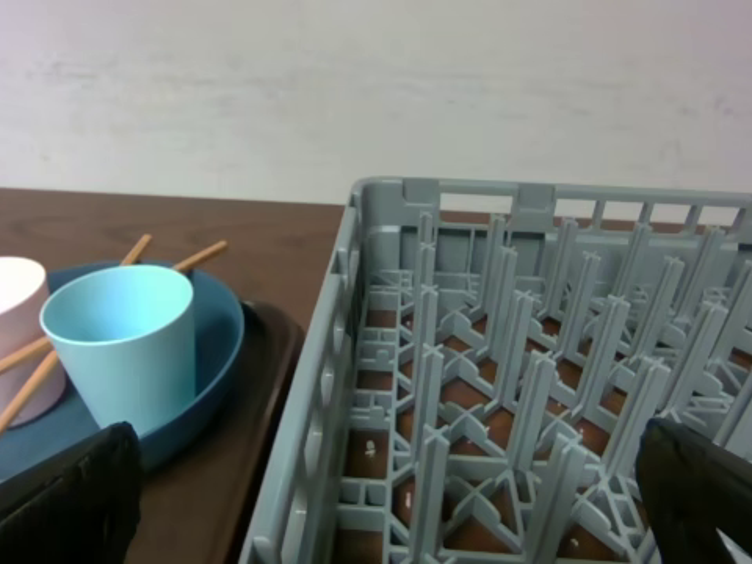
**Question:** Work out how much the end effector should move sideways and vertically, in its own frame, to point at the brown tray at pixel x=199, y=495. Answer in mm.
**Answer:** left by 97 millimeters; down by 148 millimeters

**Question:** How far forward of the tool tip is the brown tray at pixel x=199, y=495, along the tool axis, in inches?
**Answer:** ~5.0 inches

